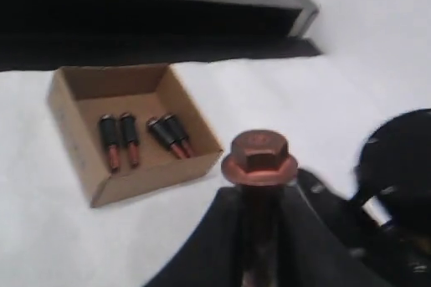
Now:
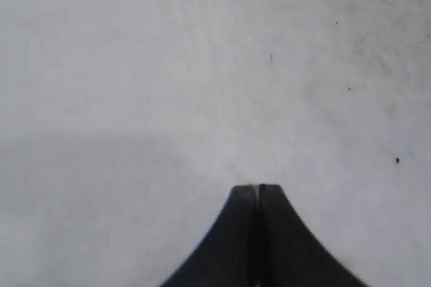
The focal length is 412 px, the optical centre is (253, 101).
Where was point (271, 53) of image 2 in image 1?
out of view
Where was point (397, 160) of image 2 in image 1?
out of view
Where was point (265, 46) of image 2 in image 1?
out of view
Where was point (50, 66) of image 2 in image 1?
out of view
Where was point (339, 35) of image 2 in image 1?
out of view
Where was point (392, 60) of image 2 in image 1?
out of view
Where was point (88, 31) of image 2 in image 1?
out of view
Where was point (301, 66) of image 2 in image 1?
out of view
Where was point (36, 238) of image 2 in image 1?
out of view
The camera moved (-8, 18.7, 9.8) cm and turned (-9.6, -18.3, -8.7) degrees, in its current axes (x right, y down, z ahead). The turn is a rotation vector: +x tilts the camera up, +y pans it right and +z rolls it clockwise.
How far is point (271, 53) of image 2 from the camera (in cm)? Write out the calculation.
Match in image 1: out of view, so can't triangulate
Estimated depth ≈ 23.3 cm
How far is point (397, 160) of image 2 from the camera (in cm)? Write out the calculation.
Match in image 1: out of view, so can't triangulate
Estimated depth ≈ 22.2 cm
